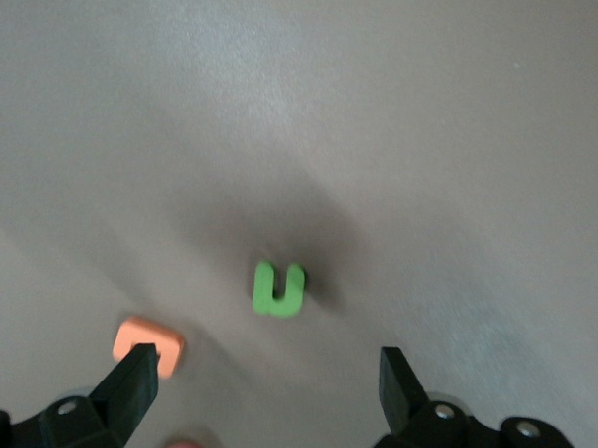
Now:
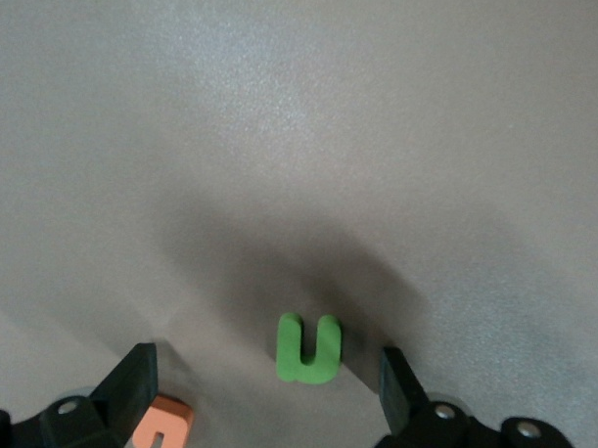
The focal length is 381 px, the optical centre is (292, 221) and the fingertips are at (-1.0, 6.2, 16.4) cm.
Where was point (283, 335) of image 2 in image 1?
[259, 278]
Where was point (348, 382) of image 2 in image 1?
[309, 317]
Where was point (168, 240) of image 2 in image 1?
[170, 198]
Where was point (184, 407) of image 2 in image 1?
[176, 334]
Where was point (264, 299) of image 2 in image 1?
[246, 247]
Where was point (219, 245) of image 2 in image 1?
[212, 203]
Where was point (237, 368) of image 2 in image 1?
[221, 305]
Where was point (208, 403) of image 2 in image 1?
[196, 334]
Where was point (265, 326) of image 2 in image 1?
[245, 269]
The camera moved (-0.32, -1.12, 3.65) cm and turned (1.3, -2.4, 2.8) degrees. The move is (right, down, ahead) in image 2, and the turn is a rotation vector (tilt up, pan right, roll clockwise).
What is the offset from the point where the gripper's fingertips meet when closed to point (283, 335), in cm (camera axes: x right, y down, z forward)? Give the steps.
In image 1: (259, 278)
Lens distortion: small
Corrected for the turn = (259, 278) rotated by (-1.3, 2.4, -2.8) degrees = (278, 288)
Parallax in y = 288 - 335 = -47 px
Pixels from centre = 288 - 221 = 67 px
Depth = (focal length · move down - pixels from centre · move ahead) / parallax = (381 · (-1.12) - 67 · 3.65) / (-47) = (-426.72 - 244.55) / (-47) = -671.27 / (-47) = 14.3 cm
Right of the camera = (x - centre x) · depth / focal length = (283 - 292) · 14.3 / 381 = -0.3 cm
Down from the camera = (y - centre y) · depth / focal length = (335 - 221) · 14.3 / 381 = 4.3 cm
From the fingertips = (right, down, depth) - fingertips = (-0.3, 4.3, 14.3) - (-1.0, 6.2, 16.4) = (0.7, -1.9, -2.1) cm
Would the fingertips close on that exact spot? no
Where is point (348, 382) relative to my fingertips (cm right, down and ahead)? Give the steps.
In image 1: (309, 317)
Lens distortion: small
Corrected for the turn = (309, 317) rotated by (-1.3, 2.4, -2.8) degrees = (330, 325)
Parallax in y = 325 - 382 = -57 px
Pixels from centre = 325 - 221 = 104 px
Depth = (focal length · move down - pixels from centre · move ahead) / parallax = (381 · (-1.12) - 104 · 3.65) / (-57) = (-426.72 - 379.6) / (-57) = -806.32 / (-57) = 14.1 cm
Right of the camera = (x - centre x) · depth / focal length = (348 - 292) · 14.1 / 381 = 2.1 cm
Down from the camera = (y - centre y) · depth / focal length = (382 - 221) · 14.1 / 381 = 6.0 cm
From the fingertips = (right, down, depth) - fingertips = (2.1, 6.0, 14.1) - (-1.0, 6.2, 16.4) = (3.1, -0.2, -2.3) cm
Would the fingertips close on that exact spot? maybe
